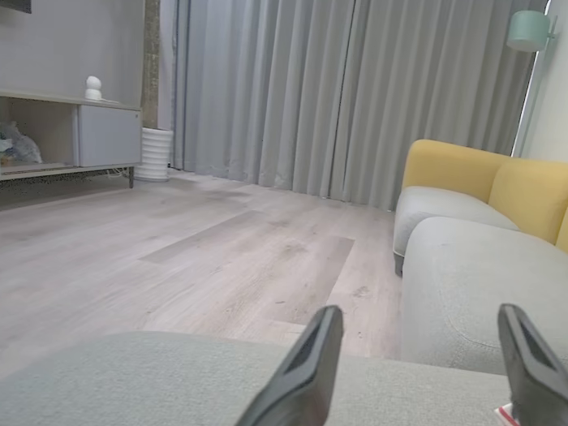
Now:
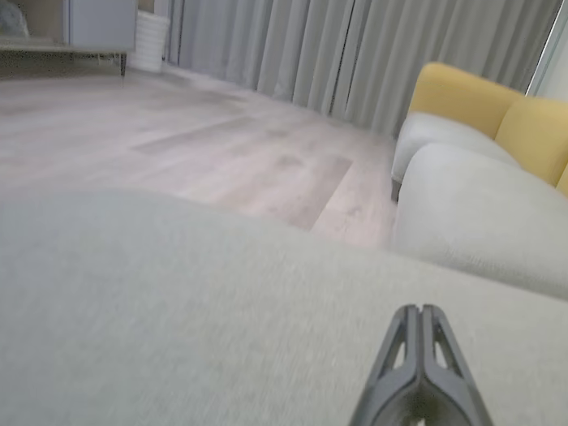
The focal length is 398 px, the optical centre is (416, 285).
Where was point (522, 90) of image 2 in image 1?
[507, 153]
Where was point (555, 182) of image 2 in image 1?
[554, 240]
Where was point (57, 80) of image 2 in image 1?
[69, 200]
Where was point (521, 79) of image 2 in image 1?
[505, 141]
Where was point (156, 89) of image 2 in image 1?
[163, 196]
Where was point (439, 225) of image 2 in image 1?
[446, 312]
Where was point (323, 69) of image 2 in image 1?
[318, 157]
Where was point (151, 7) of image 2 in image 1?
[155, 123]
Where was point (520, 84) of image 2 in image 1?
[505, 147]
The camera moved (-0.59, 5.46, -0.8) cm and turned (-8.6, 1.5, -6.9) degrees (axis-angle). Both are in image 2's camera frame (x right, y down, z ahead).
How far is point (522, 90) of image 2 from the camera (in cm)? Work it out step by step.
In image 1: (507, 153)
Lens distortion: small
Corrected for the turn = (507, 153) rotated by (8.6, -1.5, 6.9) degrees = (521, 96)
Parallax in y = 96 - 90 = 6 px, too small to triangulate
Depth ≈ 339.8 cm
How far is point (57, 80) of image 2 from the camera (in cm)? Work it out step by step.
In image 1: (69, 200)
Lens distortion: too large to triangulate
Depth ≈ 181.7 cm
